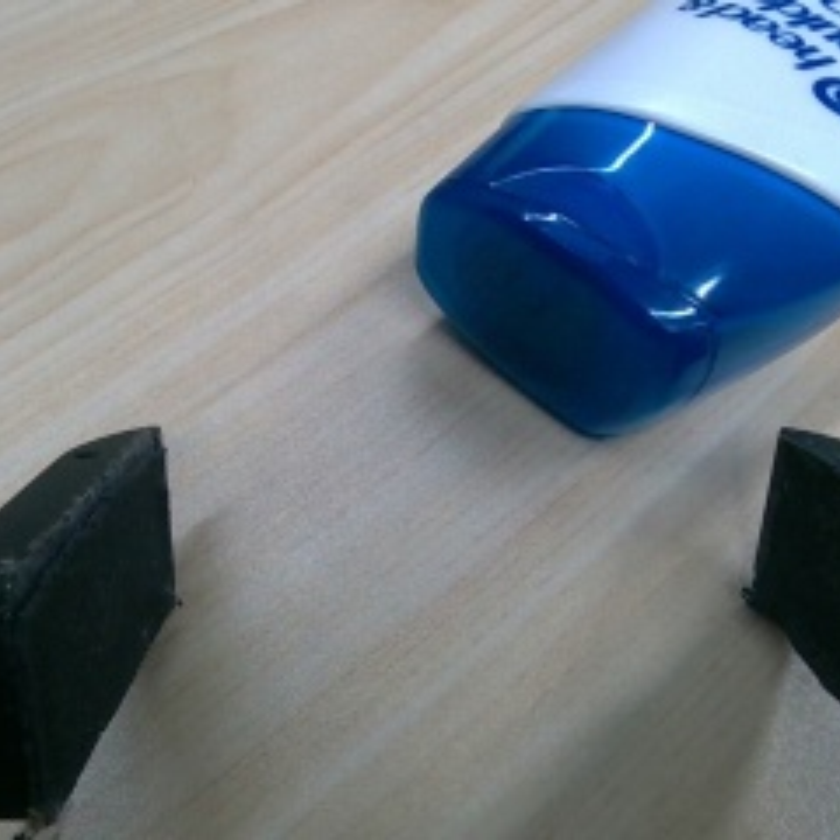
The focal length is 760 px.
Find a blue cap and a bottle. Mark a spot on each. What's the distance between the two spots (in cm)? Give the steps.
Blue cap: at (631, 260), depth ≈ 9.1 cm
Bottle: at (691, 204), depth ≈ 9.3 cm
Offset in the image plane ≈ 1.1 cm
Depth offset = 9.3 - 9.1 = 0.2 cm
Distance = √(offset in the image plane² + depth offset²) = √(1.1² + 0.2²) = 1.1 cm
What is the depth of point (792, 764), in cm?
9.5
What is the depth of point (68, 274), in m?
0.131
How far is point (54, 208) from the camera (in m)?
0.138
